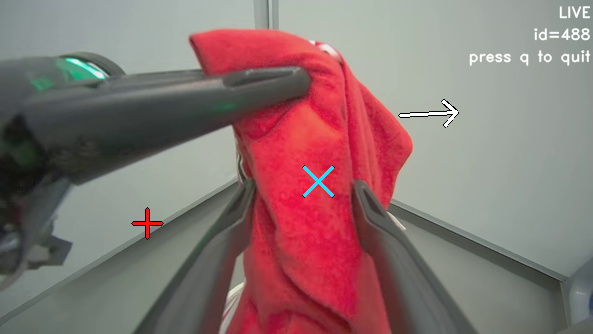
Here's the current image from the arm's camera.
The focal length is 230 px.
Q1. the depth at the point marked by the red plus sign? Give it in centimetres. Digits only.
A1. 59.6

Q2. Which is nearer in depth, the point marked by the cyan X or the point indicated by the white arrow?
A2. point marked by the cyan X

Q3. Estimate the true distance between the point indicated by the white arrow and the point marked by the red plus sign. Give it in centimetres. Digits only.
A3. 81.7

